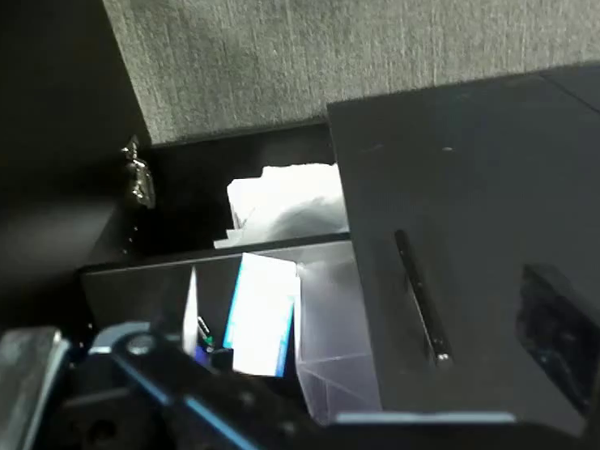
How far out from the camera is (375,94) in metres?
1.093

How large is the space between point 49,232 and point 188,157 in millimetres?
408

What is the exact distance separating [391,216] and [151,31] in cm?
64.6

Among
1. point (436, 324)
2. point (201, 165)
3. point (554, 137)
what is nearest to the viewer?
point (436, 324)

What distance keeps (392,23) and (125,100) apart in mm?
472

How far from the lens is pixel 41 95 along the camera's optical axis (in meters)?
0.650

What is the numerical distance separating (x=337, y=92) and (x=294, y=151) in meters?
0.170

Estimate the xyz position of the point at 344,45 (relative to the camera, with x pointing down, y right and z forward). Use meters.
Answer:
(-0.315, 0.077, 1.051)

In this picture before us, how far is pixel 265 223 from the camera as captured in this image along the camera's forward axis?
1.001 meters

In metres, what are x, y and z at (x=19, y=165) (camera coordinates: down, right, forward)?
(-0.060, -0.282, 0.579)

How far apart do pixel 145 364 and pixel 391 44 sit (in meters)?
1.021

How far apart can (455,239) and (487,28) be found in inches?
24.80

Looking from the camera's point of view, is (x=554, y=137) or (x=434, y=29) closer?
(x=554, y=137)

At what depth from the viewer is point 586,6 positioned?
1.025 metres

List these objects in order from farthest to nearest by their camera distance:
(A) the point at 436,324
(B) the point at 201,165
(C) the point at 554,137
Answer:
(B) the point at 201,165, (C) the point at 554,137, (A) the point at 436,324

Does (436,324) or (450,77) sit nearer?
(436,324)

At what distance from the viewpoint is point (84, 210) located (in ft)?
2.339

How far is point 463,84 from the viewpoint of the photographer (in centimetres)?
97.0

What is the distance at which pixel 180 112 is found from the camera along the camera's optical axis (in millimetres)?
1107

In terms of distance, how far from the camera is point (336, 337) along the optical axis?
1.835 ft

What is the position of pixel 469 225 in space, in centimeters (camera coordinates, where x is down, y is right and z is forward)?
(0.0, 15.6, 56.6)

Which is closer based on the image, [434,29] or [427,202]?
[427,202]

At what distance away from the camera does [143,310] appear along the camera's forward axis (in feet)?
2.150
